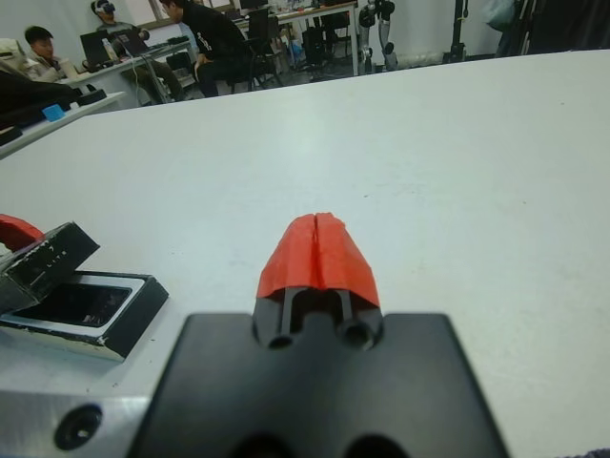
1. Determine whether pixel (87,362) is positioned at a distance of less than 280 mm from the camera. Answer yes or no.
yes
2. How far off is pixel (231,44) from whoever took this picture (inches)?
77.9 in from the camera.
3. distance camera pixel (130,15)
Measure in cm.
304.6 cm or so.
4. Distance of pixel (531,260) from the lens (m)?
0.168 m from the camera.
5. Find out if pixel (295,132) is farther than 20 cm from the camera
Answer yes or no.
yes
